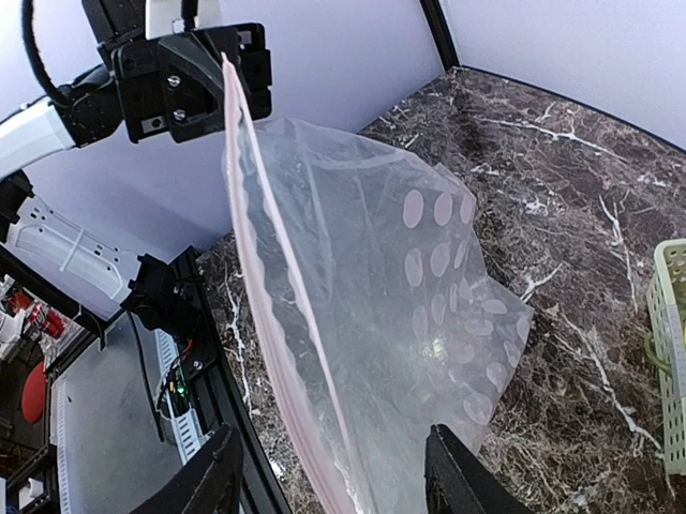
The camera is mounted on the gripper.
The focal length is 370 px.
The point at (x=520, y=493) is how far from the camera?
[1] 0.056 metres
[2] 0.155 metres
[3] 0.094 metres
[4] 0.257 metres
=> [4]
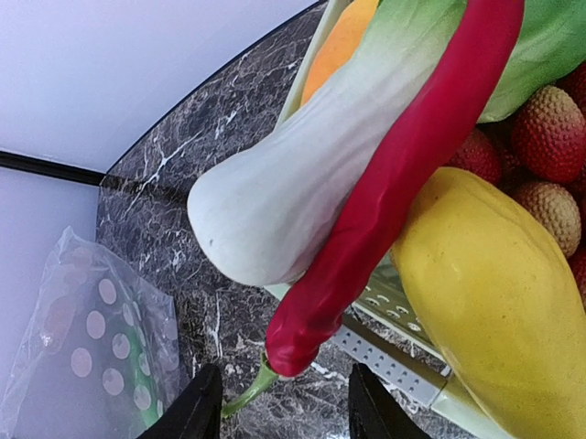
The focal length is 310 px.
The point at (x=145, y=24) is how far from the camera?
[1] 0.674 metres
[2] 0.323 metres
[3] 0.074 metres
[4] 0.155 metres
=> [2]
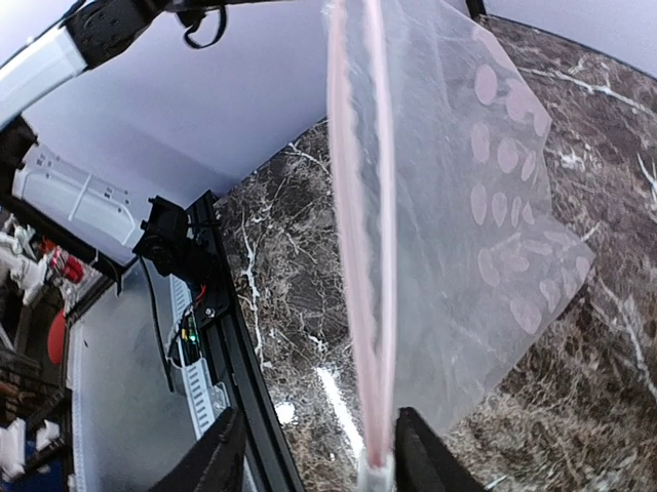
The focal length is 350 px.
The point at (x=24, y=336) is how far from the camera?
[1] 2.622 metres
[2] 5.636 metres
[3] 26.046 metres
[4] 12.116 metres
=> [1]
